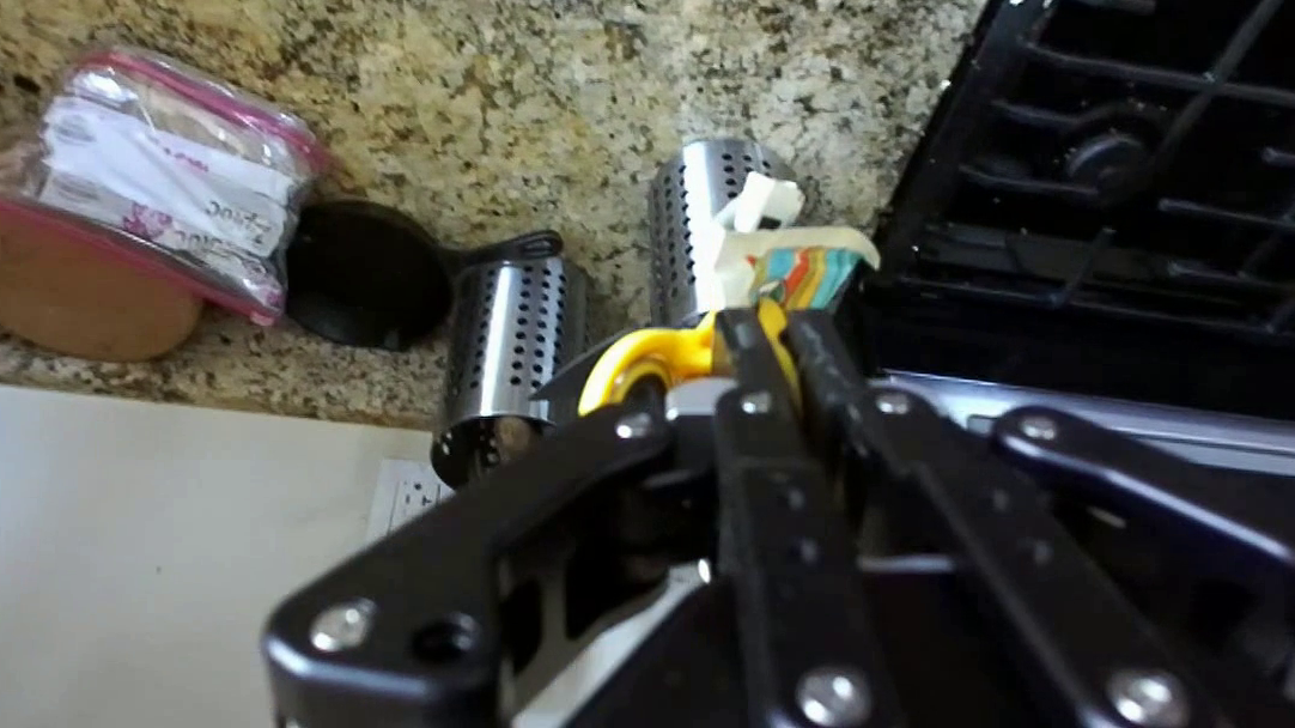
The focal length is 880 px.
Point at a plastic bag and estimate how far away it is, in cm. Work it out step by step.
Pixel: (165, 173)
Endpoints: (119, 257), (195, 71)
Apparent size = √((195 − 119)² + (257 − 71)²) = 201 px
Real size ≈ 14.1 cm
Depth = focal length × real size ÷ apparent size = 880 × 14.1 ÷ 201 = 61.7 cm
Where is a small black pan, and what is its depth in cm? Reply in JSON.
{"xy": [364, 272], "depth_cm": 73.7}
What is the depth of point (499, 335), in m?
0.679
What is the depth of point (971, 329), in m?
0.763
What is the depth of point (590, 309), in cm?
80.2
